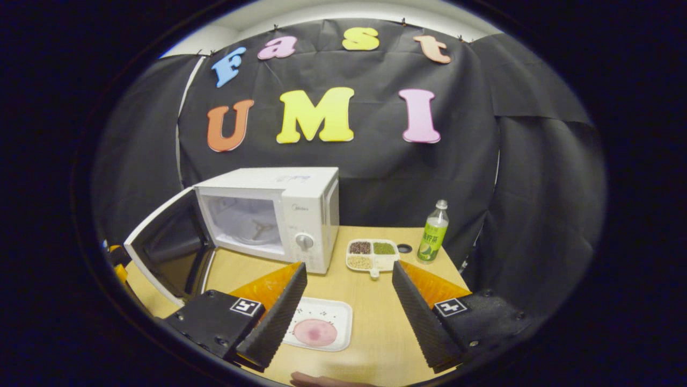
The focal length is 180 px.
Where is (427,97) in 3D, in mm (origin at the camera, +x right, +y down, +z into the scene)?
(371, -514, 594)

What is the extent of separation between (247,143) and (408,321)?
3.234 feet

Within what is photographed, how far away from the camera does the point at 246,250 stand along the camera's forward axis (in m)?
0.44

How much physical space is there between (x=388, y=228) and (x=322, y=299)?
17.03 inches

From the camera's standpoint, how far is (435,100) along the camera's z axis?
0.59 meters

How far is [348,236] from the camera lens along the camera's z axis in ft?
2.01

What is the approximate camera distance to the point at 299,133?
0.70 meters

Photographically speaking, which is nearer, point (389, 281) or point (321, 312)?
point (321, 312)

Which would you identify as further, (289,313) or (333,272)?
(333,272)

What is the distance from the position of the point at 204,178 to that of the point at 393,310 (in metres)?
1.05

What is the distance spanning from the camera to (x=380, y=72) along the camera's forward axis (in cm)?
58.8

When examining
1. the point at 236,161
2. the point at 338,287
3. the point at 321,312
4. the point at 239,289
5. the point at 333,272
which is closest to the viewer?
the point at 239,289

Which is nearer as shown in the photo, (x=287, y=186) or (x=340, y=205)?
(x=287, y=186)

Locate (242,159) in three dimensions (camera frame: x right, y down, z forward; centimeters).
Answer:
(-53.1, -21.5, 75.1)

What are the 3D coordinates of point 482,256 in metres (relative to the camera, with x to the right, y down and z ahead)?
(0.745, 0.366, 0.667)

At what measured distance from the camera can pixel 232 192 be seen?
14.39 inches

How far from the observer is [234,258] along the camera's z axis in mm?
432

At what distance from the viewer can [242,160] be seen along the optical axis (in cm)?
75.2

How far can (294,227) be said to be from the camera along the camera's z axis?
346 millimetres

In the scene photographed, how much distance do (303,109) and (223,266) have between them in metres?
0.77

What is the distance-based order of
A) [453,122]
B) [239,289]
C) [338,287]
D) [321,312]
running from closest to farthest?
[239,289]
[321,312]
[338,287]
[453,122]

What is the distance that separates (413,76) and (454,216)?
0.81 metres

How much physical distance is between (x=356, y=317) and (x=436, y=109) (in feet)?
2.91
